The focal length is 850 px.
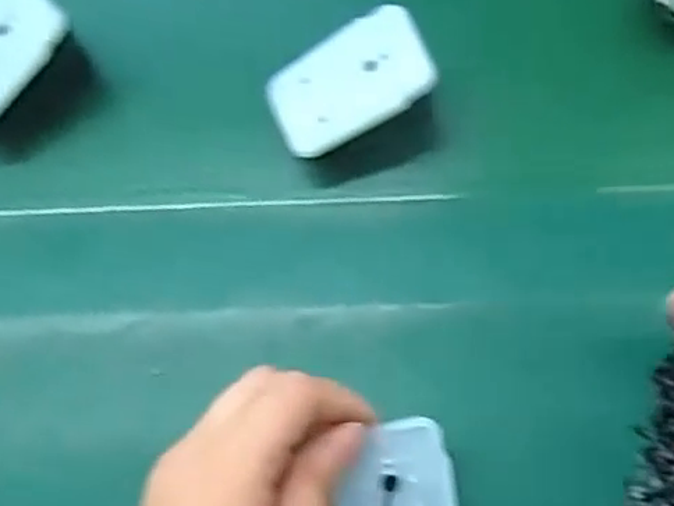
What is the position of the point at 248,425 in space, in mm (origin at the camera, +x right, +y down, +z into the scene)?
(-28, 58, 284)

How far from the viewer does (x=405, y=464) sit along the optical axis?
314 millimetres

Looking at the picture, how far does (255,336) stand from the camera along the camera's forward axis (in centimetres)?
36.6

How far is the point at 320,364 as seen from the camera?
0.352m

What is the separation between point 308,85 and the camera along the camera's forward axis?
375 millimetres

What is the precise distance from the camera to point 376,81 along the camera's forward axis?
0.366 metres

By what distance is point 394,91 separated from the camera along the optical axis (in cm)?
36.2

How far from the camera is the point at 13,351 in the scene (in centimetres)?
37.6

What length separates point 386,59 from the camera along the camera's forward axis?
0.368 m

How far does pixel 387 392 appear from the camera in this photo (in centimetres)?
34.9
